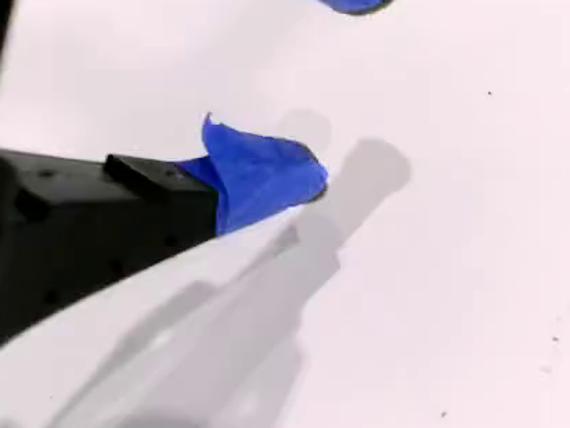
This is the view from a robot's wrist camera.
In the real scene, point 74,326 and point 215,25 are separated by twelve centimetres, point to point.
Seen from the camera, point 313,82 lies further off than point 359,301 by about five centimetres.
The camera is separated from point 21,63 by twenty-three centimetres.
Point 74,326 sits sixteen centimetres from the camera.
